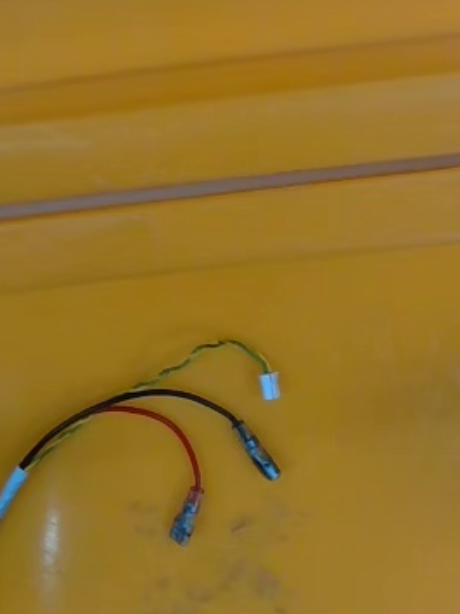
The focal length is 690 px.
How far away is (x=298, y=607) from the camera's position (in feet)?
0.826

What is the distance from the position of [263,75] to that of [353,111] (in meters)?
0.053

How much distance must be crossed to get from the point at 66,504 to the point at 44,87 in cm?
13.7

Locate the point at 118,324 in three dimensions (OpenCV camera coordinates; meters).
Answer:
(-0.034, 0.005, 0.210)

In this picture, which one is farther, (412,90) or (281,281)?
(281,281)

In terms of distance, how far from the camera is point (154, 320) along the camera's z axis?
8.24 inches

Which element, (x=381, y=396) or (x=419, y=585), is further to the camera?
(x=419, y=585)

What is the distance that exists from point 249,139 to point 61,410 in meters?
0.127

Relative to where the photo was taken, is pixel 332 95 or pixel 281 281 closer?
pixel 332 95

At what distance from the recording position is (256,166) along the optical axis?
13.0 cm

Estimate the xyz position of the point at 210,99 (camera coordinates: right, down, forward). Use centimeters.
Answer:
(-0.4, -3.8, 12.8)

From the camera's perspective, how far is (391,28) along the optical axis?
18.2 cm

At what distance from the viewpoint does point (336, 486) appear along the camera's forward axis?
232 mm

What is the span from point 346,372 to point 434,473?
0.164ft

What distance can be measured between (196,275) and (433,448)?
99 millimetres

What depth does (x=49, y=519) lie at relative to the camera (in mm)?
236

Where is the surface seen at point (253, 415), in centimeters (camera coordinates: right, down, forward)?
(0.7, 3.6, 22.2)

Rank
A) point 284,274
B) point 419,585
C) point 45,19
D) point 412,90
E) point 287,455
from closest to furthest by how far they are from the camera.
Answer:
point 412,90 < point 45,19 < point 284,274 < point 287,455 < point 419,585

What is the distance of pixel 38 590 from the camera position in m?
0.248

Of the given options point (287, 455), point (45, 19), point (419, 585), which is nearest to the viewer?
point (45, 19)

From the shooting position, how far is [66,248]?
0.443 ft

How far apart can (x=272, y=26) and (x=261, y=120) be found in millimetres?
66

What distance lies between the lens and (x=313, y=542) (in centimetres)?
24.1
